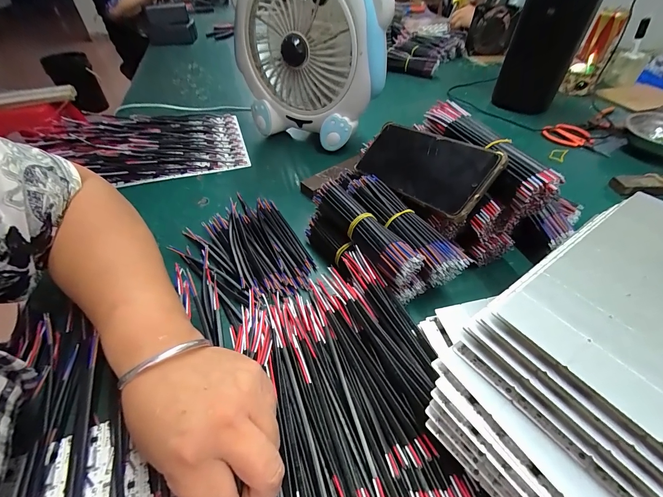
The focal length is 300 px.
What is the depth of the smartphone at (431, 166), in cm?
33.4
